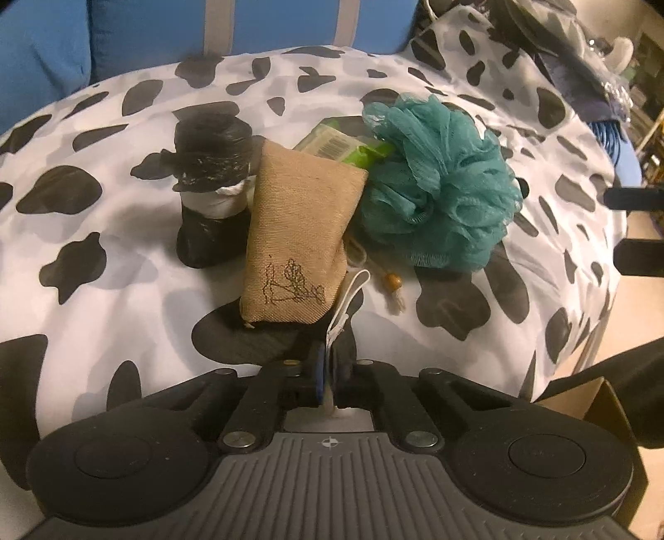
Estimate the camera's range to the burlap pouch. Tell me briefly.
Answer:
Estimated at 155 mm.
Is pixel (127, 229) farther from the camera than pixel (232, 504), or is it the other way around? Answer in a sentence.
Answer:
The farther one is pixel (127, 229).
At which pixel can you see the white loop strap, and how far away, in mm?
Answer:
(343, 306), 169 mm
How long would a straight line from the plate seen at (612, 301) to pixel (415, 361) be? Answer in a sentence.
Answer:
This image doesn't seem to have a plate in it.
Find the green packet and give the pixel.
Answer:
(336, 143)
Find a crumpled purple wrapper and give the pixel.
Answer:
I don't see a crumpled purple wrapper.
